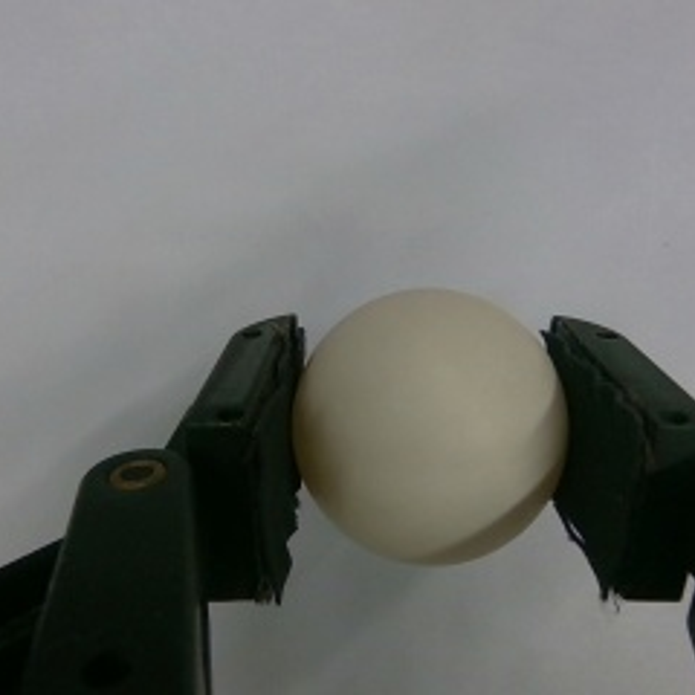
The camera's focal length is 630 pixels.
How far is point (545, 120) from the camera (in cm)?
17.9
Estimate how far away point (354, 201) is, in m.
0.172
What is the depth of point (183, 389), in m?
0.158
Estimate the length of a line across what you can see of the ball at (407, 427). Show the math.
True size ≈ 3.7 cm
Edge pixels: (293, 427), (566, 427)
Size in the image = 566 − 293 = 273 px
